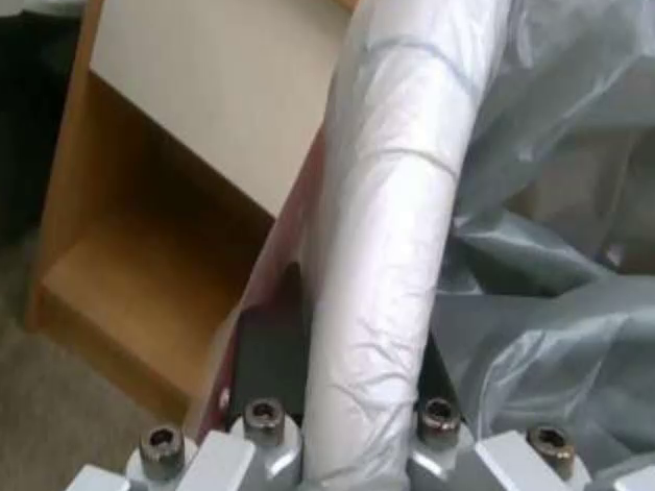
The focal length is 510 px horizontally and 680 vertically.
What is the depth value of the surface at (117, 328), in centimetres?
55.0 centimetres.
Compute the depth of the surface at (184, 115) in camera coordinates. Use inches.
16.8 inches.
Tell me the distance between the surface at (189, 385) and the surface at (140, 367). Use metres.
0.057 metres.
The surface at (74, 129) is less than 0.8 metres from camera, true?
Yes.
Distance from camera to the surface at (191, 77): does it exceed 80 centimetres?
No.
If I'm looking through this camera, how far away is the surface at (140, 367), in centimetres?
55.0 centimetres.
